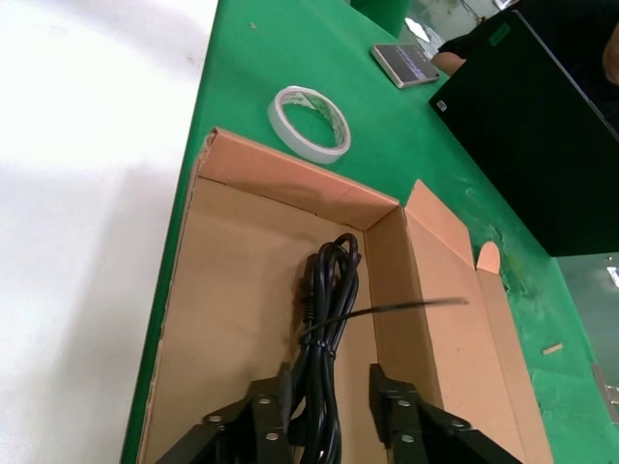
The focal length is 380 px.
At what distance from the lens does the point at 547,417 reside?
406mm

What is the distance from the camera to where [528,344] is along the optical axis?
450mm

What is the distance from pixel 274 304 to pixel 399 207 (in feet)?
0.48

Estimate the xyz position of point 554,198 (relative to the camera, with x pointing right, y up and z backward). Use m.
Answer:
(0.339, 0.050, -0.523)

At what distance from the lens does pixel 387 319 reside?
31.8 cm

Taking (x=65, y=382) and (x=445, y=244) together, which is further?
(x=445, y=244)

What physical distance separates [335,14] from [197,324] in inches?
20.25

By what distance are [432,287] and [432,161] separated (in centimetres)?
25.5

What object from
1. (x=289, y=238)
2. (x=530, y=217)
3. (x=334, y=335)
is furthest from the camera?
(x=530, y=217)

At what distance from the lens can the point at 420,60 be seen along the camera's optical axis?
0.65 meters

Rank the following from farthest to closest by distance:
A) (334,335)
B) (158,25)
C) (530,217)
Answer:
(530,217) → (158,25) → (334,335)

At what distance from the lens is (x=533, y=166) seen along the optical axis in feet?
1.71

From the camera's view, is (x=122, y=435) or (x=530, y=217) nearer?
(x=122, y=435)

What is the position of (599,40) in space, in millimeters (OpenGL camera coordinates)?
(514, 348, -670)

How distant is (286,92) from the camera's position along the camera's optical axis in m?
0.38

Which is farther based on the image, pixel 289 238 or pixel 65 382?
pixel 289 238

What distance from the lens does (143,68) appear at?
1.030 ft

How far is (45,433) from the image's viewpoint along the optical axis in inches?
7.04

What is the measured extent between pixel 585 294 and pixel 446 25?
2569 mm

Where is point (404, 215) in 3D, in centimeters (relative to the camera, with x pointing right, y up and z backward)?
(8.3, 1.7, -33.8)

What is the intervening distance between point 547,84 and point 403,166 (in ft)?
0.61

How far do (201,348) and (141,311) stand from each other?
0.04 metres

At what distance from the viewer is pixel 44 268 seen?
0.687ft
